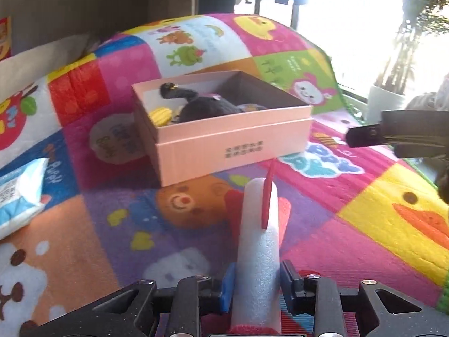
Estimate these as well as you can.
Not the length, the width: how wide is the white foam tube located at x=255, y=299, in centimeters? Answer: Approximately 2.4 centimeters.
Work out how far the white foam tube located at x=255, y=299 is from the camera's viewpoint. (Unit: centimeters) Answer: Approximately 12.0 centimeters.
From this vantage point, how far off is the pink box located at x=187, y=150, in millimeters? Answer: Approximately 245 millimeters.
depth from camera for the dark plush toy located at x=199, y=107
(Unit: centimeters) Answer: Approximately 27.1 centimeters.
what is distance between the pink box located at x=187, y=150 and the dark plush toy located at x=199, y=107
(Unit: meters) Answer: Approximately 0.062 meters.
